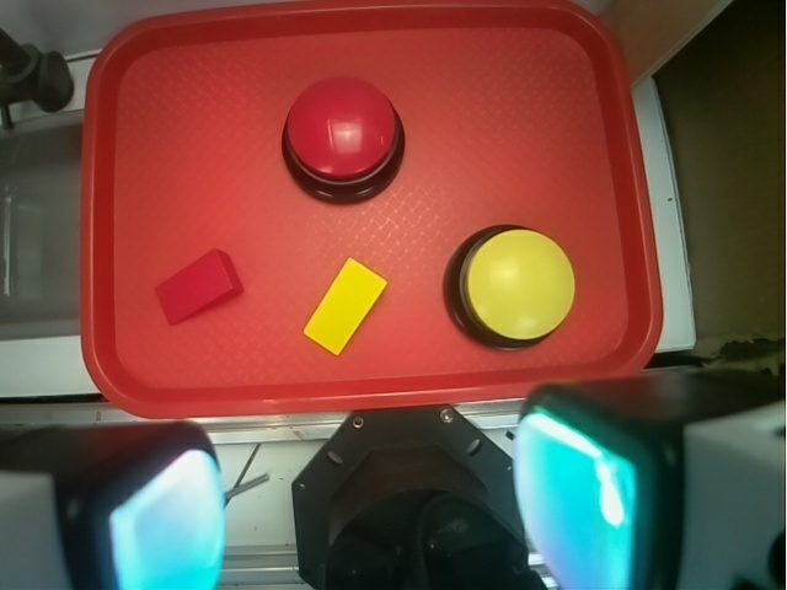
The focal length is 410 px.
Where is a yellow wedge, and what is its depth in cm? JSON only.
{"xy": [346, 304], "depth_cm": 27.0}
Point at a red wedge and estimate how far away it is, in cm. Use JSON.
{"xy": [198, 285], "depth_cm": 27.1}
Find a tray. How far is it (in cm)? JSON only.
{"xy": [134, 146], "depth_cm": 29.0}
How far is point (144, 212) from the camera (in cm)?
28.7
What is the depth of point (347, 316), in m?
0.272
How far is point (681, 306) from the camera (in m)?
0.306
